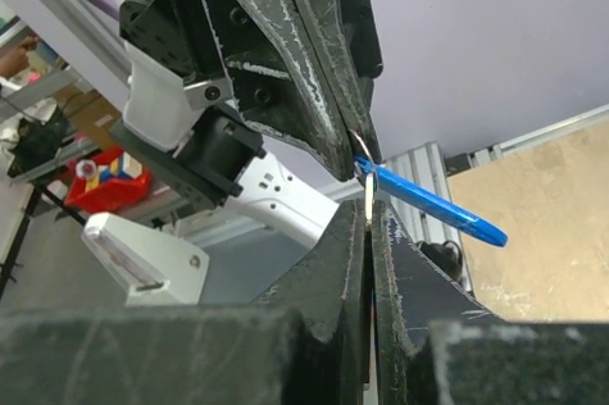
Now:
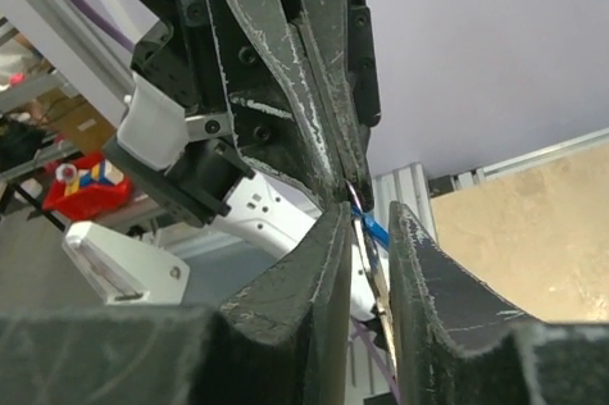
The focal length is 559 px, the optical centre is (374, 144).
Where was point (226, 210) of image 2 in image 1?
[238, 191]
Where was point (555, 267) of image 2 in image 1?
[577, 240]
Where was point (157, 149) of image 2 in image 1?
[162, 127]
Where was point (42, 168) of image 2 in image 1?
[64, 167]
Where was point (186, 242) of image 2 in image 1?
[205, 232]
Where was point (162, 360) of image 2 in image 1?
on the gripper
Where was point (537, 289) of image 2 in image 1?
[559, 263]
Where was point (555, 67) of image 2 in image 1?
[570, 36]
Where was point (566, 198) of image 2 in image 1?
[585, 169]
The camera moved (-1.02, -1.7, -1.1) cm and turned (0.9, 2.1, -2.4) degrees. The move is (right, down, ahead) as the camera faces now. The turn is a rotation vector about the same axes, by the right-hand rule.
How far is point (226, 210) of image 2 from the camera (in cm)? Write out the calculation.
In image 1: (238, 191)
Lens distortion: small
With the camera's turn undone = (238, 191) rotated by (-0.9, -2.1, 2.4) degrees = (214, 194)
Parallax in y = 194 - 210 = -16 px
Pixels from centre = 194 - 144 = 50 px
Depth = (focal length * move down - pixels from centre * move ahead) / parallax = (559 * (-1.7) - 50 * (-1.1)) / (-16) = (-950.3 - (-55)) / (-16) = -895.3 / (-16) = 56.0 cm
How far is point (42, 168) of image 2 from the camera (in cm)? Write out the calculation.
In image 1: (64, 167)
Lens distortion: small
With the camera's turn undone = (64, 167) rotated by (-0.9, -2.1, 2.4) degrees = (36, 163)
Parallax in x = 36 - 42 = -6 px, too small to triangulate
Estimated depth: about 141.1 cm
